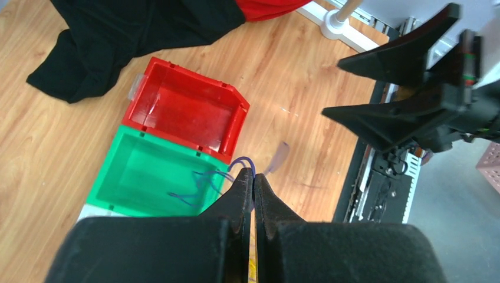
Question: need width of the red plastic bin at pixel <188, 108>
Answer: 11.8 cm

Question: Along its longest axis, how long is the red plastic bin at pixel <188, 108>?
Answer: 18.0 cm

Question: If I'm looking through this camera, how far away is the green plastic bin at pixel <150, 165>?
Answer: 44.9 cm

Question: distance from camera to the red plastic bin at pixel <188, 108>?
Answer: 47.9 cm

